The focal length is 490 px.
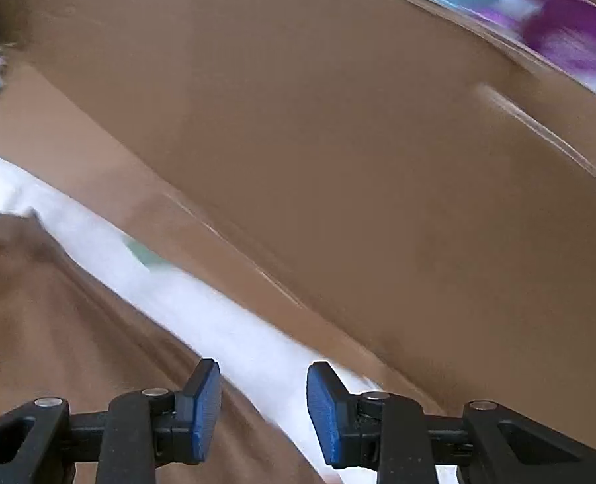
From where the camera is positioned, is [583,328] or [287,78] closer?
[583,328]

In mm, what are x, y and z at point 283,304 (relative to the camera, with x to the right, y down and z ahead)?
(-10, 44, 341)

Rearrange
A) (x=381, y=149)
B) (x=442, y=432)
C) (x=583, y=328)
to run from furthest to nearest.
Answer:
(x=381, y=149)
(x=583, y=328)
(x=442, y=432)

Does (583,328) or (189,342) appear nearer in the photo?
(583,328)

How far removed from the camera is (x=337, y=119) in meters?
0.240

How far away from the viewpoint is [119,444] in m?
0.071

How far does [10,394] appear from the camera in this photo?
250 mm

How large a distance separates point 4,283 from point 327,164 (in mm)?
234

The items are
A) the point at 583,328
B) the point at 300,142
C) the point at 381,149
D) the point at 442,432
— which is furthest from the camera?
the point at 300,142

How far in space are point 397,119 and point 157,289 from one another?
0.197 meters

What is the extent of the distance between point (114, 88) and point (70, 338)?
0.229m

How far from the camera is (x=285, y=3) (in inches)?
9.25

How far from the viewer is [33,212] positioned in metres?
0.339

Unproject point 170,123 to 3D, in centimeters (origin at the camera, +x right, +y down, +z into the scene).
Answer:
(-9.9, -9.3, 36.8)

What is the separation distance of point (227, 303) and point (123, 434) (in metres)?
0.252

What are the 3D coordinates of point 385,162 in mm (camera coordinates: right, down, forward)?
(40, -37, 223)

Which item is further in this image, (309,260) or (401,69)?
(309,260)

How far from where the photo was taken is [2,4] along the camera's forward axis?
46.8cm

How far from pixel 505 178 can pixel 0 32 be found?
62.0 centimetres

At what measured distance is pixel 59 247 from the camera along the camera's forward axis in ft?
1.058

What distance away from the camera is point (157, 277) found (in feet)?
1.068

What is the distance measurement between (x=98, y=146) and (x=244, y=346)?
26.4cm

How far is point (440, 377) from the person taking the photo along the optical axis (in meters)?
0.262
